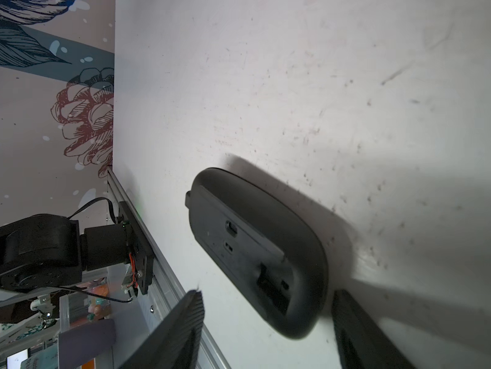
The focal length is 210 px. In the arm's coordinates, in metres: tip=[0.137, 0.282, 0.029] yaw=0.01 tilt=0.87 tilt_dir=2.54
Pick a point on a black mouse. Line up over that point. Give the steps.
Black mouse: pixel (257, 249)
Where the gripper would land: (272, 299)
Error right in the image ~ -0.008 m
Error up in the image ~ 0.021 m
Image right, in the arm's axes = (cos(yaw), sin(yaw)) = (cos(0.01), sin(0.01)) = (1.000, 0.010)
Image up, in the arm's axes = (-sin(yaw), cos(yaw)) = (-0.010, 1.000)
Move = error right * image right + error up * image up = -0.008 * (1.000, 0.010) + 0.021 * (-0.010, 1.000) = (-0.008, 0.021) m
Target = tip + move = (0.137, 0.282) + (-0.008, 0.021) = (0.129, 0.303) m
Distance to move = sqrt((-0.008)**2 + 0.021**2) = 0.022 m
Lined up before the move (within 0.02 m)? 0.022 >= 0.02, so no
